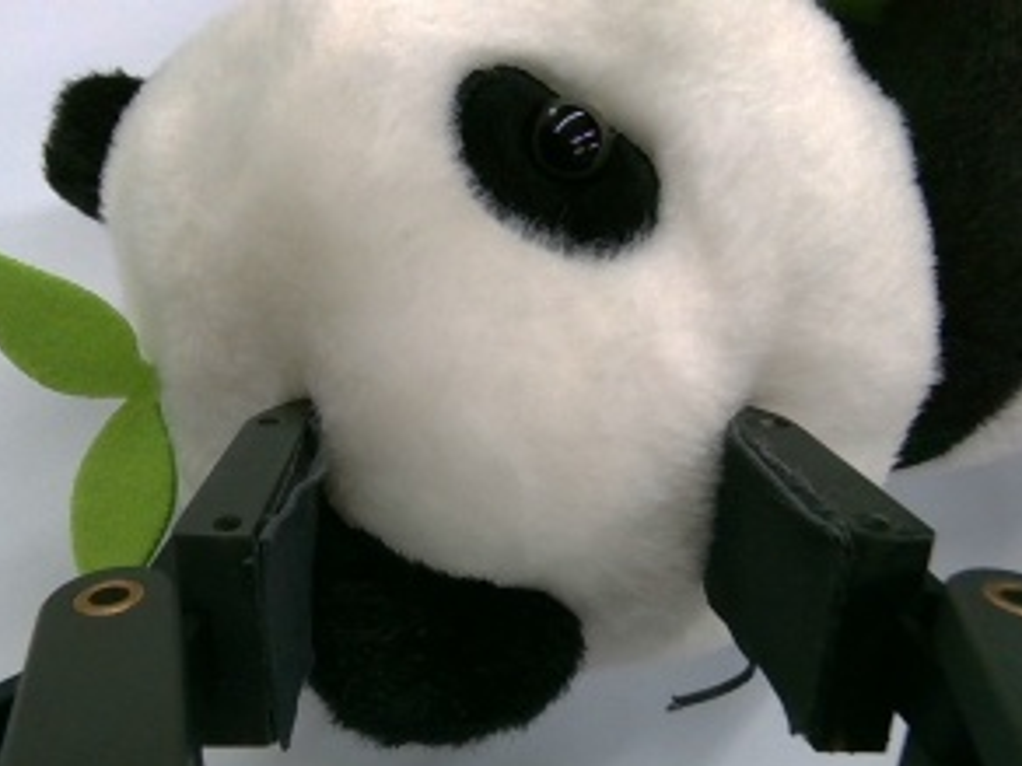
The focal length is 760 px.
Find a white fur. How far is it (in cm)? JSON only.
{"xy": [526, 376], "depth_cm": 10.9}
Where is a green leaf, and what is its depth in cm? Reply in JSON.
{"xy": [54, 323], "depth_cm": 11.6}
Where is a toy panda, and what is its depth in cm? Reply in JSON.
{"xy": [533, 225], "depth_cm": 11.1}
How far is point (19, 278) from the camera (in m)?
0.114
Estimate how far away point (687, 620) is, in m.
0.105
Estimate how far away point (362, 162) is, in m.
0.108
